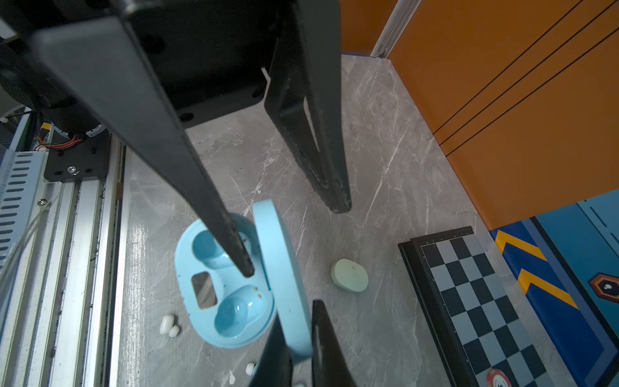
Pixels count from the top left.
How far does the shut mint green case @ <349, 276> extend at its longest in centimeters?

Around 6.4 cm long.

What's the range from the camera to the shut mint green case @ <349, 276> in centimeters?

Looks like 34.3 cm.

